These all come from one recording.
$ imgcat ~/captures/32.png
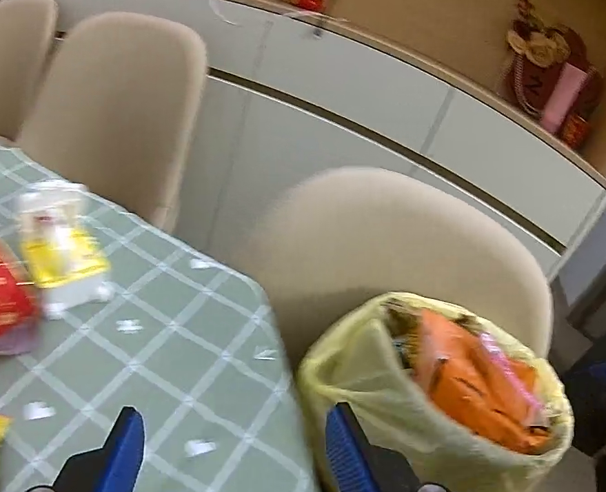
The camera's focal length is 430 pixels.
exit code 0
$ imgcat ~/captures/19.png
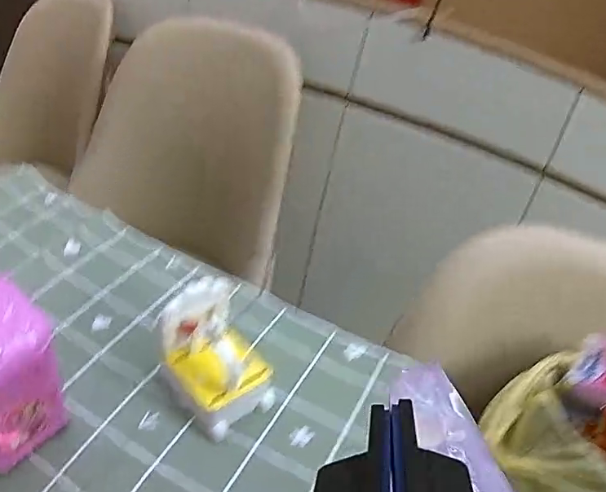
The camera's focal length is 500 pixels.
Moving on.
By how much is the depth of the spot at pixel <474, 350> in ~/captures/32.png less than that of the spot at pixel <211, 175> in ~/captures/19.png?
0.575 m
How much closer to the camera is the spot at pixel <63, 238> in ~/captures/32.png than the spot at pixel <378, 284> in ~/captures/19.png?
0.905 m
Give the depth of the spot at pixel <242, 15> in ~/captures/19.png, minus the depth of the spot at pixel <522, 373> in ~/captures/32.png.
0.634 m
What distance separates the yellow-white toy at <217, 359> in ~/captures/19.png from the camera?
0.332 m
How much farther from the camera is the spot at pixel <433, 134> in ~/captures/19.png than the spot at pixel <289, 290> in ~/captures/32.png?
0.562 m
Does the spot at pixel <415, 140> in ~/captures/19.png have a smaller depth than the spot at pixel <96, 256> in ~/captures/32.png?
no
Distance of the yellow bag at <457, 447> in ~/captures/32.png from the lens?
0.243 m
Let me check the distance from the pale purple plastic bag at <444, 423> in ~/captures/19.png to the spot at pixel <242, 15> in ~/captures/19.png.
1.023 m
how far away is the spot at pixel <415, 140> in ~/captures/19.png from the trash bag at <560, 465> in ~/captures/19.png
0.770 m
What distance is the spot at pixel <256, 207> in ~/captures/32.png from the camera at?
1.101 m
